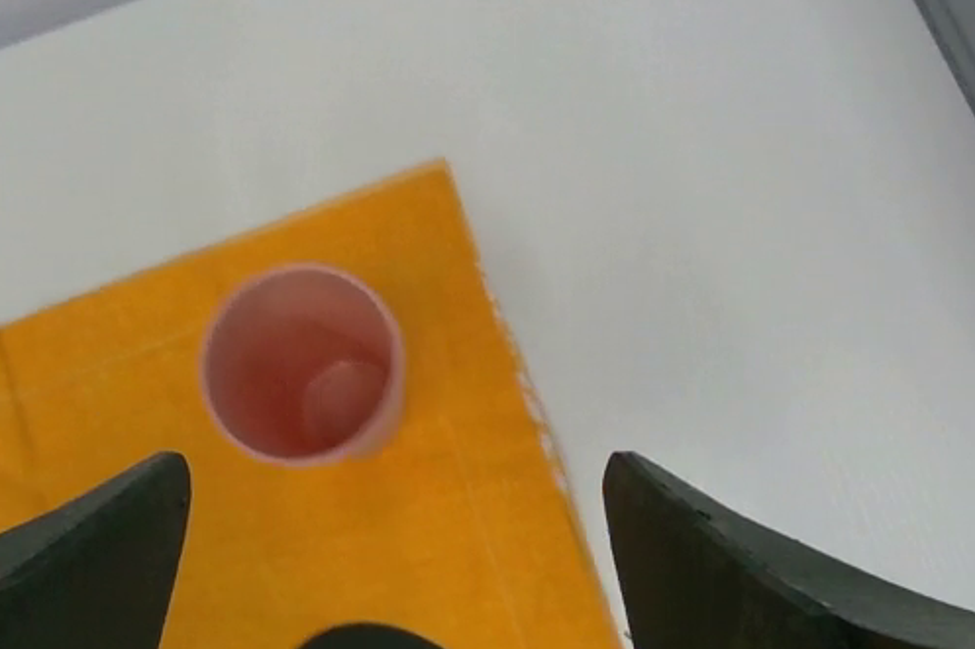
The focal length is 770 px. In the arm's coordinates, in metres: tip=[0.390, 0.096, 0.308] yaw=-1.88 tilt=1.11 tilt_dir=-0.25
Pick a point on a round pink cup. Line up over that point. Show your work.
Round pink cup: at (303, 363)
Where the gripper would land: (462, 515)
Offset right in the picture ≈ -0.085 m
Offset up in the picture ≈ 0.080 m
Picture right, in the arm's axes = (cos(yaw), sin(yaw)) = (cos(-1.88), sin(-1.88)) = (-0.304, -0.953)
Picture up, in the arm's axes = (-sin(yaw), cos(yaw)) = (0.953, -0.304)
Move = offset right × picture right + offset up × picture up = -0.085 × (-0.304, -0.953) + 0.080 × (0.953, -0.304) = (0.102, 0.057) m
Target = tip + move = (0.390, 0.096) + (0.102, 0.057) = (0.492, 0.153) m
Length of the move = √(0.102² + 0.057²) = 0.117 m
Lined up before the move (within 0.02 m)? 0.117 ≥ 0.02, so no
